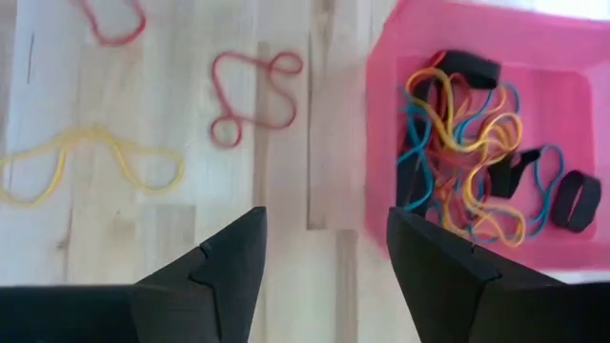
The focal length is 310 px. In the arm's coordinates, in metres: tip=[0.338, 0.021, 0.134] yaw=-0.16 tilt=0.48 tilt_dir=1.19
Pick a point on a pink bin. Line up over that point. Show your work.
Pink bin: at (551, 49)
Spot straight below the gripper: (296, 212)
Offset right in the image ≈ 0.226 m
Offset up in the image ≈ 0.144 m
Image right, in the arm's axes = (cos(yaw), sin(yaw)) = (cos(-0.16), sin(-0.16)) = (0.987, -0.159)
Image up, in the arm's axes = (-sin(yaw), cos(yaw)) = (0.159, 0.987)
Move = offset right · image right + offset up · image up = 0.226 · (0.987, -0.159) + 0.144 · (0.159, 0.987) = (0.246, 0.106) m
Goal = tip + move = (0.338, 0.021) + (0.246, 0.106) = (0.584, 0.127) m
Length of the move = √(0.246² + 0.106²) = 0.268 m
Lined up before the move (within 0.02 m)? 0.268 ≥ 0.02, so no
